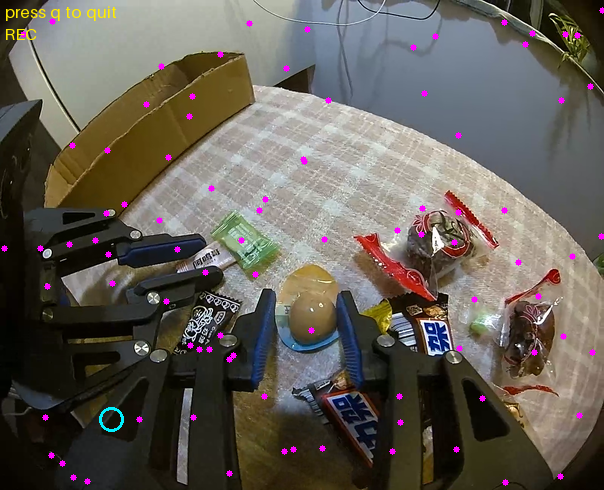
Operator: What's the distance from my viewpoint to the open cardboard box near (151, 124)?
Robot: Roughly 0.150 meters
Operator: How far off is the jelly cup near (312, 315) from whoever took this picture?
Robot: Roughly 0.112 meters
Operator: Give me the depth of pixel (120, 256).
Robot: Roughly 0.104 meters
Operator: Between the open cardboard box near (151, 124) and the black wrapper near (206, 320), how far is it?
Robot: Roughly 0.165 meters
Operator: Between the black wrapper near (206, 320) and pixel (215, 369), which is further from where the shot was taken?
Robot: The black wrapper near (206, 320)
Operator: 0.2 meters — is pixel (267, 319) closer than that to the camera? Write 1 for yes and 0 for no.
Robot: 1
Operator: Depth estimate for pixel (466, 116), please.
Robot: Roughly 0.418 meters
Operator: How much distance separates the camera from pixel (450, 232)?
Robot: Roughly 0.112 meters
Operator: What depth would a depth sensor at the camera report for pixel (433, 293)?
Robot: Roughly 0.106 meters
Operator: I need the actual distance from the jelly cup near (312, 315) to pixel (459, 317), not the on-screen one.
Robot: Roughly 0.093 meters
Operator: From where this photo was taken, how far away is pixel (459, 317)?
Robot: Roughly 0.114 meters
